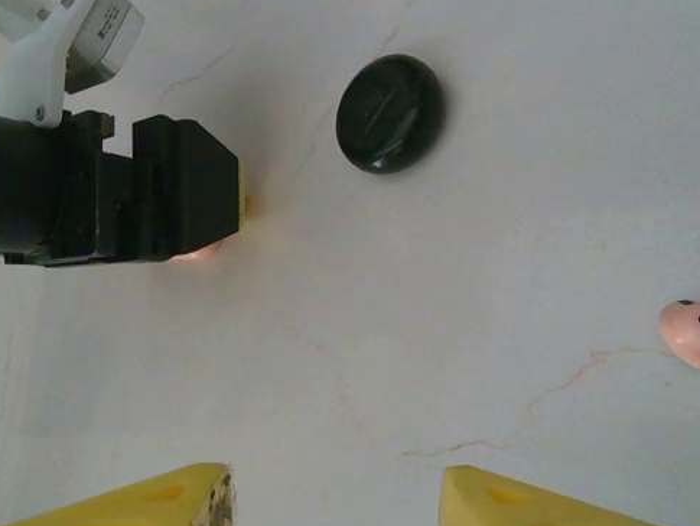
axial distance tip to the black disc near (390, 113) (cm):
16.7
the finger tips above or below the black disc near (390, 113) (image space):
below
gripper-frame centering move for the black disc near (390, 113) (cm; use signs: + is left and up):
-2.2, 3.2
